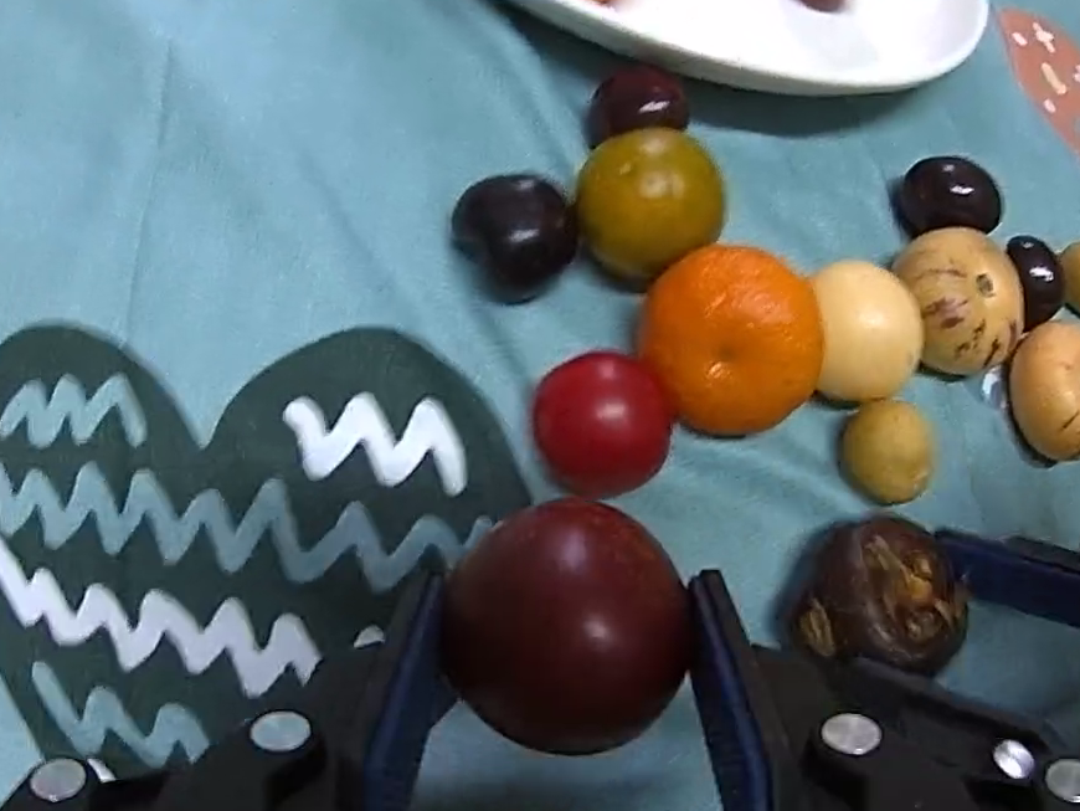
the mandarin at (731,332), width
4.2 centimetres
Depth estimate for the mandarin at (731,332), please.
16.4 centimetres
